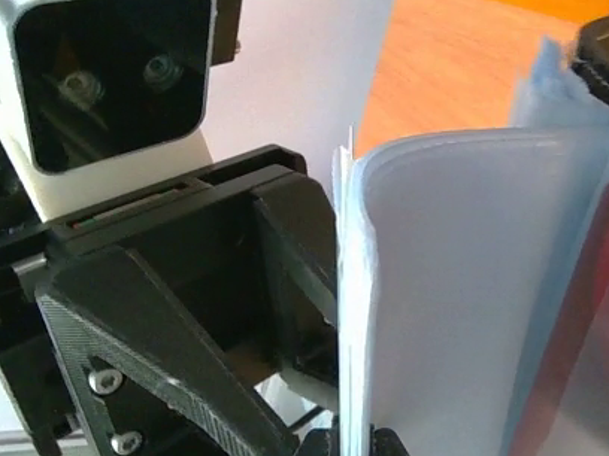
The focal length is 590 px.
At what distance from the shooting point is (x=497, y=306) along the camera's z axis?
91mm

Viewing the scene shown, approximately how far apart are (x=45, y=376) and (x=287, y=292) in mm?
69

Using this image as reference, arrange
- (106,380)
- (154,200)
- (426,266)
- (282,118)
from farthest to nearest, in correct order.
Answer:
(282,118) > (154,200) > (106,380) > (426,266)

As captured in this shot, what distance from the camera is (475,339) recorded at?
9.2 cm

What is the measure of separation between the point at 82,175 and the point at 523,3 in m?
0.23

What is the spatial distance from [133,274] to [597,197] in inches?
3.84

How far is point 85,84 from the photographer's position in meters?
0.13

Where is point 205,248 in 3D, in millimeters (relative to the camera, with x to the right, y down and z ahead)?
(-27, 6, 162)

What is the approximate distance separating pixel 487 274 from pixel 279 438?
52 mm

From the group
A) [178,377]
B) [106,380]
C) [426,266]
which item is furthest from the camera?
[106,380]

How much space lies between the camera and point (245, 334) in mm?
183

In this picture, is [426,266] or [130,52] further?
[130,52]

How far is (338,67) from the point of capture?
621 mm

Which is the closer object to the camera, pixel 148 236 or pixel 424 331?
pixel 424 331

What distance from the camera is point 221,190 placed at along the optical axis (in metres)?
0.17

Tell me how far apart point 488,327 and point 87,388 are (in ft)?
0.32

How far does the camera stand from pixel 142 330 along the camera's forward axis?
0.410ft

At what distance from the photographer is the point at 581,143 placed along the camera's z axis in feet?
0.28

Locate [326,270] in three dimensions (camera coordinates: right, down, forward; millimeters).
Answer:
(6, 11, 147)

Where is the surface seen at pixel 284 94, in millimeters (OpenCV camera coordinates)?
(-20, -139, 621)

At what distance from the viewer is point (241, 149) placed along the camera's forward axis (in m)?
0.64

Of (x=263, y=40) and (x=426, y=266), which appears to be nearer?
(x=426, y=266)

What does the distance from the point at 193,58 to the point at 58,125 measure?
0.03 metres
